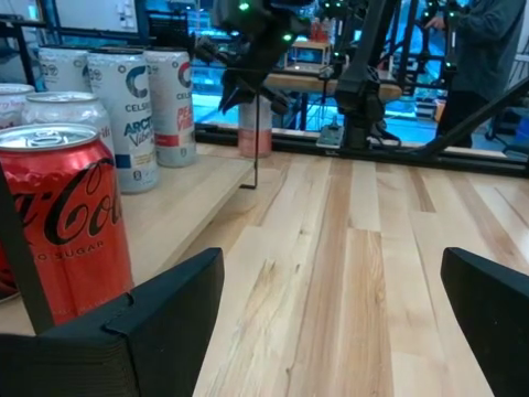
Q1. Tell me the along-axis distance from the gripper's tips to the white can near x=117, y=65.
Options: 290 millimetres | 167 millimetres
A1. 290 millimetres

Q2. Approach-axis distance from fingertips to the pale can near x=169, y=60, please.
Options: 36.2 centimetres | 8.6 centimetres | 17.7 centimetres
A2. 36.2 centimetres

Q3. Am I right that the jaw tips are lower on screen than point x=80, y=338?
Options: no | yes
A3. no

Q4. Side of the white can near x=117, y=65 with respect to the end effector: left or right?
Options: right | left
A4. left

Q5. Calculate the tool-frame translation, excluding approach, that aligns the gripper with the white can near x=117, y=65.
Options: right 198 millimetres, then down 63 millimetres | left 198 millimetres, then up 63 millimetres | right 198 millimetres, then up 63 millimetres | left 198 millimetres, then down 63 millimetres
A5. left 198 millimetres, then up 63 millimetres

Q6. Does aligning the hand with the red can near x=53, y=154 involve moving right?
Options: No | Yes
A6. No

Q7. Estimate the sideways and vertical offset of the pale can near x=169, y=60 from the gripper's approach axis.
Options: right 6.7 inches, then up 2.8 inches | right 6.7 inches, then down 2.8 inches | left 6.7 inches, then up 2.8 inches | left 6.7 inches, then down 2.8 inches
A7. left 6.7 inches, then up 2.8 inches

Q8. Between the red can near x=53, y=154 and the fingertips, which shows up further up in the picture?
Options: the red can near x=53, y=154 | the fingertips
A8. the red can near x=53, y=154

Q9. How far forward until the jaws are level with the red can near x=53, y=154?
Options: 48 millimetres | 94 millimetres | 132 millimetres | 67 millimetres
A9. 94 millimetres

